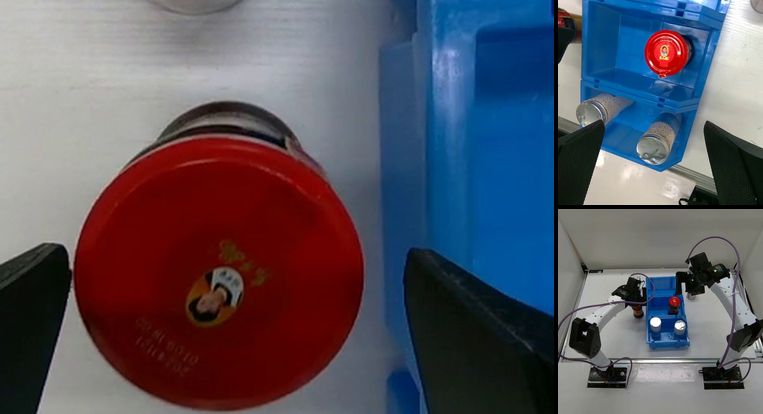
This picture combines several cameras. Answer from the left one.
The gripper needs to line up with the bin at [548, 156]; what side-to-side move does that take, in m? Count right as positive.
+0.134

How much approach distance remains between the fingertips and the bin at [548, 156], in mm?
101

